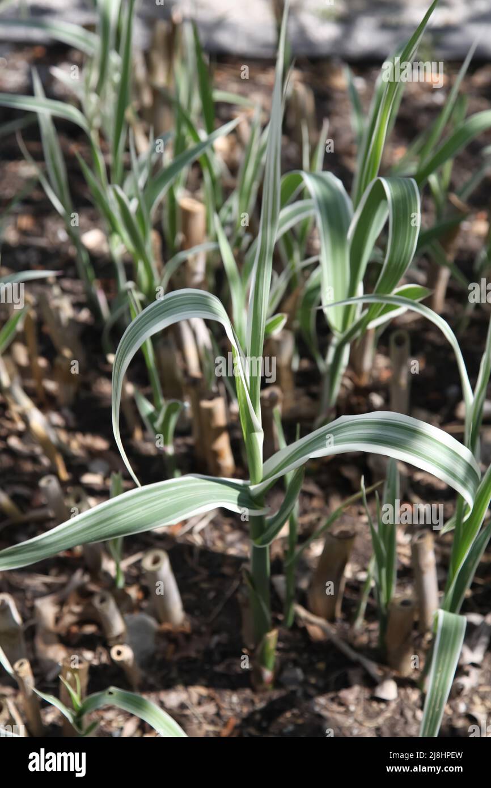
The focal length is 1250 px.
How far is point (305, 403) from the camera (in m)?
1.409
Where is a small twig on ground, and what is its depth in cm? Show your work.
Pixel: (339, 642)
Edge pixels: (295, 605), (382, 677)
Span in pixels = sqrt((382 - 295)^2 + (677 - 605)^2) = 113 px
True span: about 11.1 cm
Distance from the camera = focal length * true span / span in pixels = 1250 * 11.1 / 113 = 122.8 cm
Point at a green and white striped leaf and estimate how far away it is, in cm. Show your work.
Pixel: (387, 444)
Edge pixels: (276, 452), (470, 453)
Span in pixels = sqrt((470 - 276)^2 + (453 - 452)^2) = 194 px
True span: about 15.0 cm
Distance from the camera = focal length * true span / span in pixels = 1250 * 15.0 / 194 = 96.6 cm
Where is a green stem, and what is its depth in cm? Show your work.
Pixel: (258, 555)
Edge pixels: (252, 440), (260, 642)
Span in pixels = sqrt((260 - 252)^2 + (642 - 440)^2) = 202 px
True span: about 18.4 cm
Distance from the camera = focal length * true span / span in pixels = 1250 * 18.4 / 202 = 113.9 cm
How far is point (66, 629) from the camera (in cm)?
125.0
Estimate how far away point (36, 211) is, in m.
1.668
